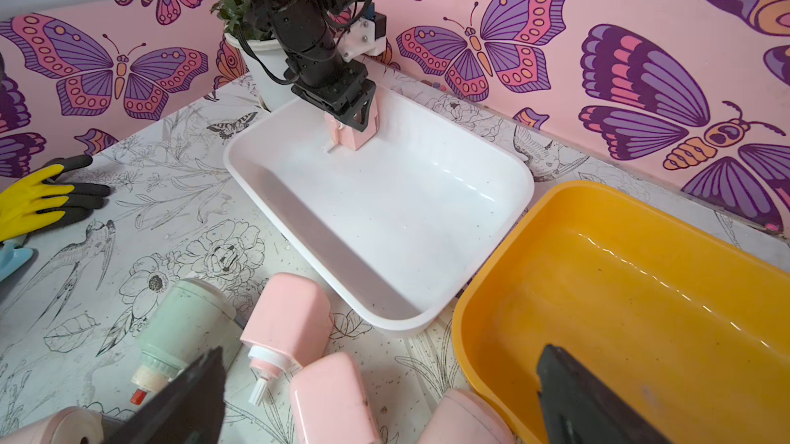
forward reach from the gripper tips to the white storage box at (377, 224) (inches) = 11.8
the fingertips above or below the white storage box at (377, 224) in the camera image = below
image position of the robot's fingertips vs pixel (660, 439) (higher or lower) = higher
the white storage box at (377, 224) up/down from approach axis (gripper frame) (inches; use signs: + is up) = -5.9
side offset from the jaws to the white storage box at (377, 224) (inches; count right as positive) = -0.4
